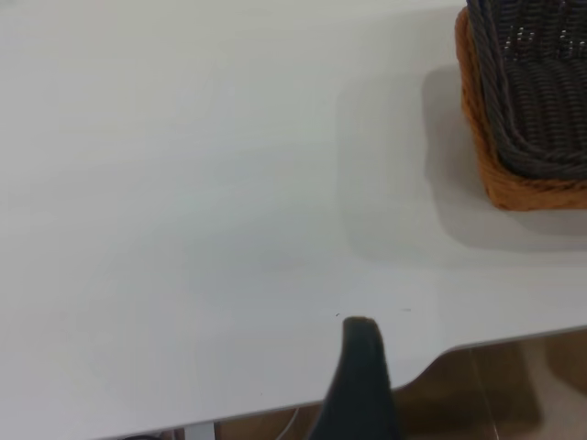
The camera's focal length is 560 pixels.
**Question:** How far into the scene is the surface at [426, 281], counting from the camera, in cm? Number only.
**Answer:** 49.3

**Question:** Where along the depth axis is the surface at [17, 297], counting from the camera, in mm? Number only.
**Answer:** 489

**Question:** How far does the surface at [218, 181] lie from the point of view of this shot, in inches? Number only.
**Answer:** 21.1

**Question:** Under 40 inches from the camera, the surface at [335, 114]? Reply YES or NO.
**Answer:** YES

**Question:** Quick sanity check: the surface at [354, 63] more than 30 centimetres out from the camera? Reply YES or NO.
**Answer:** YES

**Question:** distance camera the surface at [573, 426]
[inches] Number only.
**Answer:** 45.8

